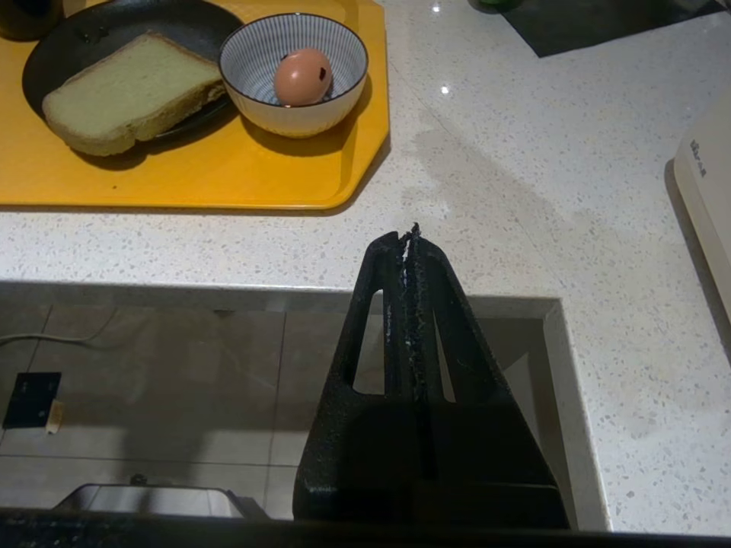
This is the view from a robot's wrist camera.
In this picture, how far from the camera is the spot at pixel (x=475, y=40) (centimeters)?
Approximately 48.9 cm

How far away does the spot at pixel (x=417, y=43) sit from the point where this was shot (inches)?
Approximately 19.0 in

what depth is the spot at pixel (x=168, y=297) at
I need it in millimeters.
Approximately 353 mm

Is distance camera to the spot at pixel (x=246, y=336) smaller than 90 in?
Yes

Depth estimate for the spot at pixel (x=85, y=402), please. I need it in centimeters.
Approximately 114.9 cm

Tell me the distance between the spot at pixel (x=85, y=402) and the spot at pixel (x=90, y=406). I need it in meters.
Approximately 0.018 m

